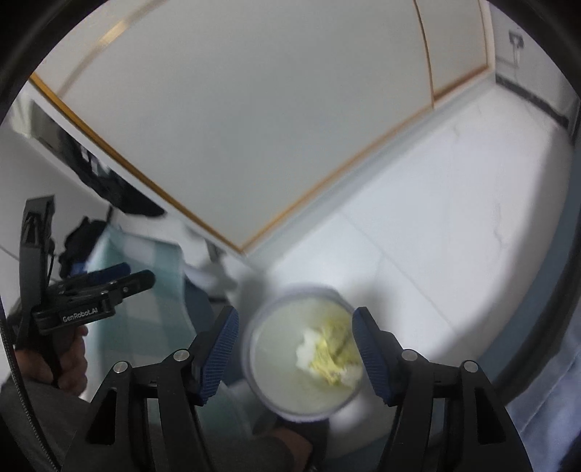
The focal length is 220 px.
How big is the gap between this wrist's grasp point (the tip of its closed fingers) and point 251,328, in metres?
0.235

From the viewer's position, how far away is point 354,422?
380 mm

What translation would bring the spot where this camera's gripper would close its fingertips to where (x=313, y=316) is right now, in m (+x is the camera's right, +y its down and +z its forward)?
(0.032, 0.092, 0.307)

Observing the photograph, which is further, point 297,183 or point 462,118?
point 462,118

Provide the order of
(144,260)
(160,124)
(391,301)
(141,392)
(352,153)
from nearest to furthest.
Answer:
1. (141,392)
2. (160,124)
3. (144,260)
4. (391,301)
5. (352,153)

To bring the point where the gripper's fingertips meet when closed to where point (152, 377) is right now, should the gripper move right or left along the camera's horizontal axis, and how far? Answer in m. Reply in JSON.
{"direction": "left", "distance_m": 0.055}

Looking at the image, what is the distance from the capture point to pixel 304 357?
1.399ft

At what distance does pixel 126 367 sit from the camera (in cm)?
5.8

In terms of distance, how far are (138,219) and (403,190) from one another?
168.3 centimetres

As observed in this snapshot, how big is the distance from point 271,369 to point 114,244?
39.5 centimetres

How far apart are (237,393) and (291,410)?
132mm

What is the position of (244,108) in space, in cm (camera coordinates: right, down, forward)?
(-9.2, -25.2, 32.5)

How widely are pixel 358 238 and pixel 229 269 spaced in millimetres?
422

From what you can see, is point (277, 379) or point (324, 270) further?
point (324, 270)

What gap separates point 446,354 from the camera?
36.2 centimetres

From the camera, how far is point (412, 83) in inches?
17.02

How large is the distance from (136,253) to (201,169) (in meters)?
0.224

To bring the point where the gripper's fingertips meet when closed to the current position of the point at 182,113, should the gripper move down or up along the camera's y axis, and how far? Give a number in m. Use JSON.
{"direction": "up", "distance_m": 0.261}

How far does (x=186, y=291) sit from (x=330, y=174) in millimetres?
458

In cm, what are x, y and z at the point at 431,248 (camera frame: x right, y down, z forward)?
(33.0, -0.9, 47.7)

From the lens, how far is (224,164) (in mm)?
384

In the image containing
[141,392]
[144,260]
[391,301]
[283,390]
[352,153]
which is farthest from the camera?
[352,153]

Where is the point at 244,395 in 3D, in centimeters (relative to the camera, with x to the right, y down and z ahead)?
(-9.8, 27.0, 35.2)

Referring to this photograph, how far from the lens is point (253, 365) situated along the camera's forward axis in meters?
0.329

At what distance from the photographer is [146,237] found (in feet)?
1.427

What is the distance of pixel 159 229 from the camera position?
1.107 m

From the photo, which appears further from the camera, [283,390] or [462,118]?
[462,118]
